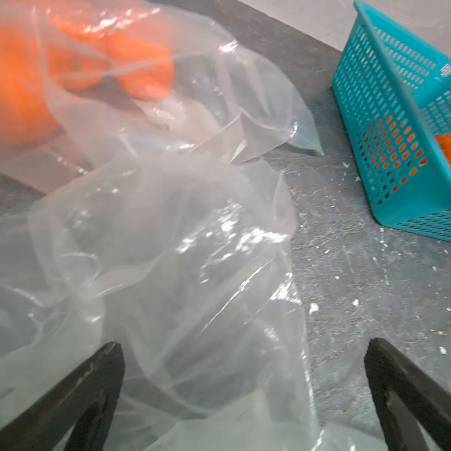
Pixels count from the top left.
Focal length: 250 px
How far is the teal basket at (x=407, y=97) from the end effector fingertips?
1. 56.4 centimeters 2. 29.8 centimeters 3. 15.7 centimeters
2

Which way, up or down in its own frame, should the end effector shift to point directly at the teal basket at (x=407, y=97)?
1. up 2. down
1

